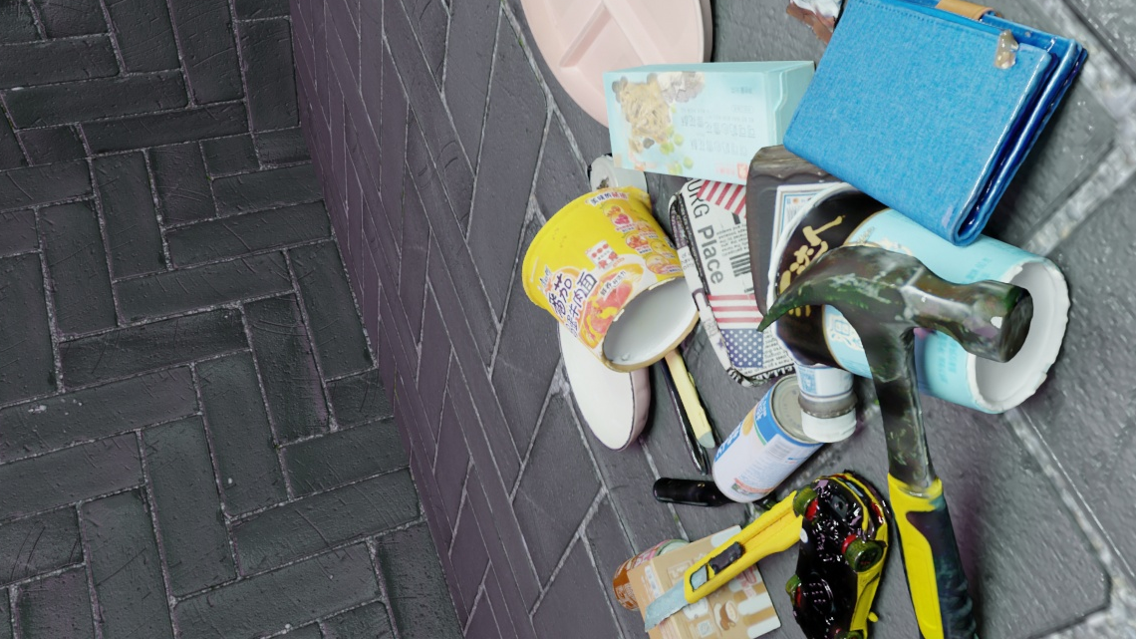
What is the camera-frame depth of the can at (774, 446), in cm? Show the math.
Opposite edges: (798, 388), (712, 476)
Real size across the line of sight ≈ 9.3 cm
Size in pixels = √((798 − 712)² + (476 − 388)²) = 123 px
Focal length ≈ 910 px
Distance from the camera = focal length × real size ÷ size in pixels = 910 × 9.3 ÷ 123 = 68.8 cm
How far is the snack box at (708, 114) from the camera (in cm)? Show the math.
Opposite edges: (602, 82), (812, 78)
Real size across the line of sight ≈ 14.8 cm
Size in pixels = √((812 − 602)² + (82 − 78)²) = 210 px
Distance from the camera = focal length × real size ÷ size in pixels = 910 × 14.8 ÷ 210 = 64.1 cm
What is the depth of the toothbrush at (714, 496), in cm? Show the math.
Opposite edges: (652, 490), (777, 497)
Real size across the line of sight ≈ 11.4 cm
Size in pixels = √((777 − 652)² + (497 − 490)²) = 125 px
Distance from the camera = focal length × real size ÷ size in pixels = 910 × 11.4 ÷ 125 = 83.0 cm
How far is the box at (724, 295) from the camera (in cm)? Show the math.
Opposite edges: (696, 178), (754, 386)
Real size across the line of sight ≈ 16.0 cm
Size in pixels = √((754 − 696)² + (386 − 178)²) = 216 px
Distance from the camera = focal length × real size ÷ size in pixels = 910 × 16.0 ÷ 216 = 67.4 cm
